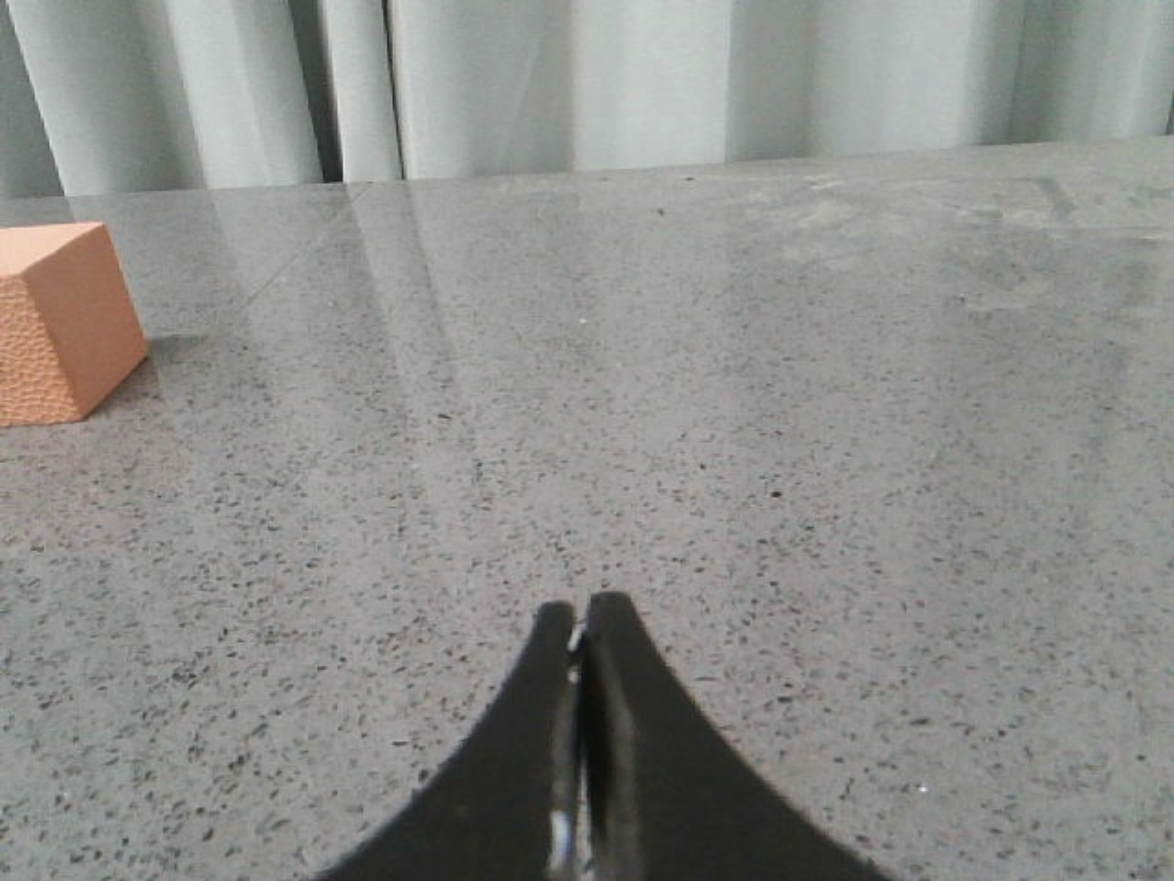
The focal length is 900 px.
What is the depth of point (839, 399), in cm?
32.5
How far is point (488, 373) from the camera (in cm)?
36.3
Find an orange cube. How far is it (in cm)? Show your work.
Position in the image: (70, 334)
Edges: (73, 224), (73, 419)
Size in the image = 419 − 224 = 195 px
Real size ≈ 7.8 cm
Distance = focal length × real size / size in the image = 900 × 7.8 / 195 = 36.0 cm
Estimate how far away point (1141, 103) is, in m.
0.610
